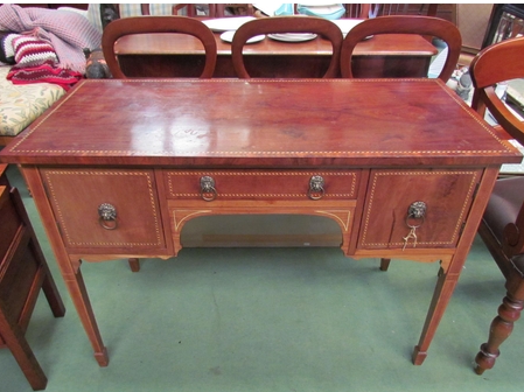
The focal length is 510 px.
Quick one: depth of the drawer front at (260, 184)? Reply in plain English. The scene depth at the drawer front at (260, 184) is 4.2 feet.
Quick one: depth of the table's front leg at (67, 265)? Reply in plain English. The scene depth at the table's front leg at (67, 265) is 4.6 feet.
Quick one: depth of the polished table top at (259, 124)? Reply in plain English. The scene depth at the polished table top at (259, 124) is 4.4 feet.
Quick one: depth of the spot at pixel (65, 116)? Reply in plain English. The scene depth at the spot at pixel (65, 116) is 4.5 feet.
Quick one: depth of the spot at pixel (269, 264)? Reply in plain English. The scene depth at the spot at pixel (269, 264) is 6.7 feet.
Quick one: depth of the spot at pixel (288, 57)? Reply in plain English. The scene depth at the spot at pixel (288, 57) is 6.4 feet.
